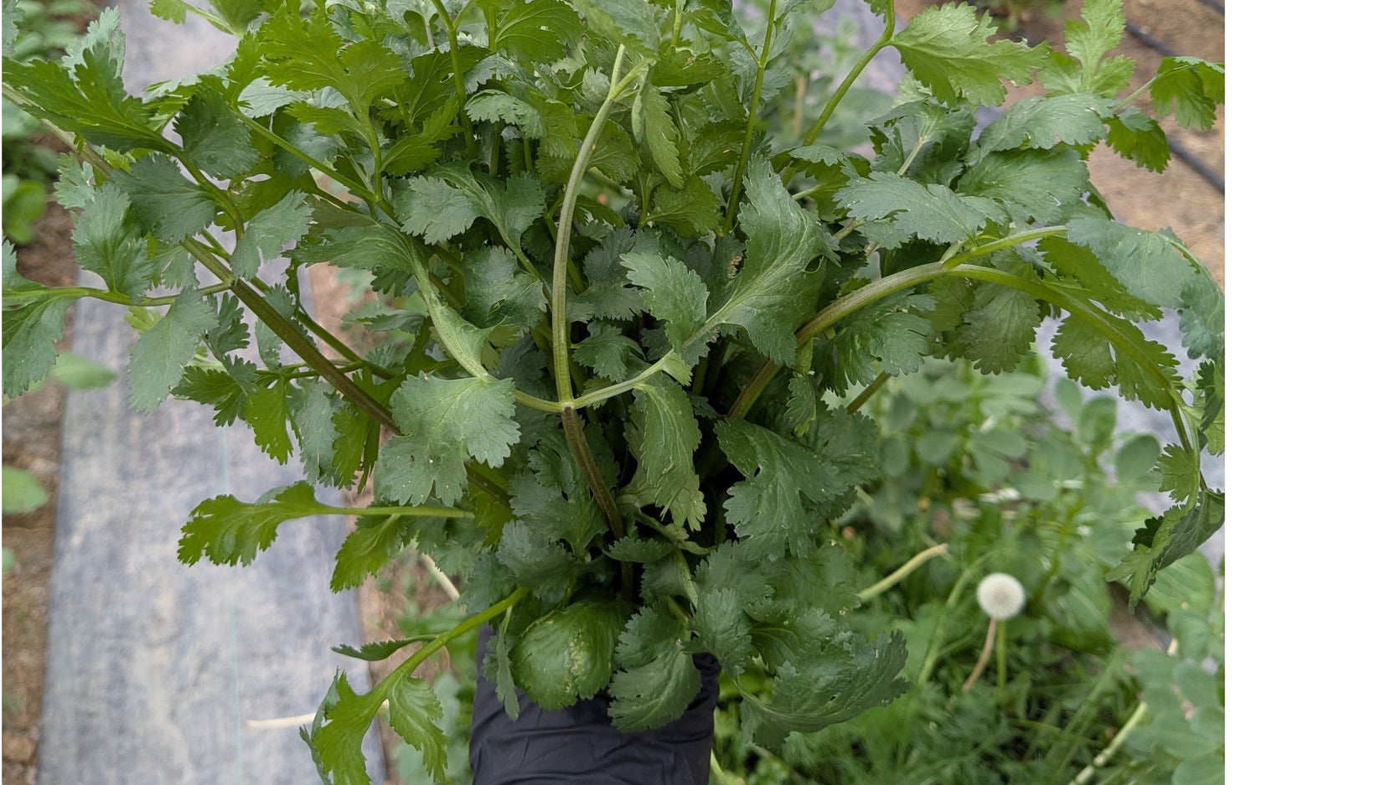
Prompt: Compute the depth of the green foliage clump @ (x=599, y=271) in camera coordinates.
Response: Roughly 56.0 centimetres.

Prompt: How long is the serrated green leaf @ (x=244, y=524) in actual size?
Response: Roughly 5.2 centimetres.

